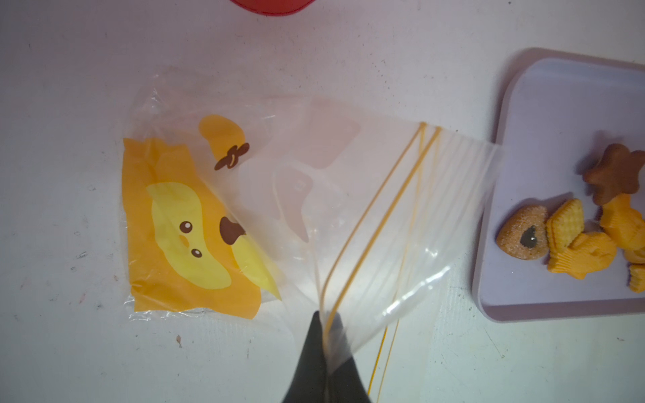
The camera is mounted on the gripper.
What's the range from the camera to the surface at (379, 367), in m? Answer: 0.221 m
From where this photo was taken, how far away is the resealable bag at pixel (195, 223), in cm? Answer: 16.7 cm
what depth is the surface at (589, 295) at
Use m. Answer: 0.250 m
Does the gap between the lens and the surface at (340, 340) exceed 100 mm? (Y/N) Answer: N
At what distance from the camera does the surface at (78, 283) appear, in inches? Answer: 6.5 in
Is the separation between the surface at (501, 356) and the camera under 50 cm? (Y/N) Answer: Y
